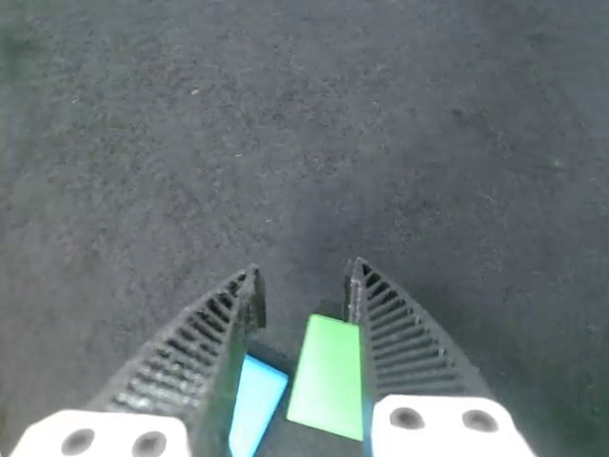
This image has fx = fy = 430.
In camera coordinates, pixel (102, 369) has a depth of 0.158 m.
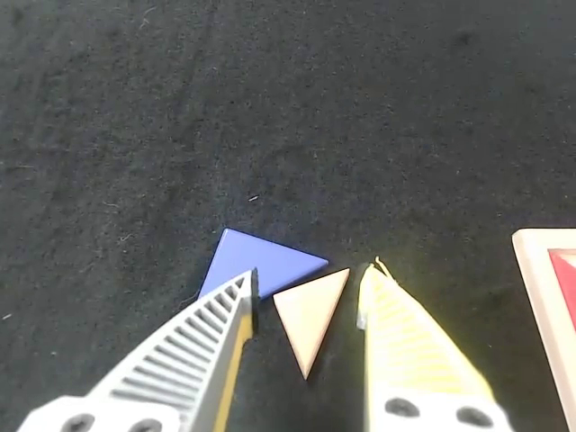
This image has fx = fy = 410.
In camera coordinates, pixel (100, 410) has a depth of 0.072 m.
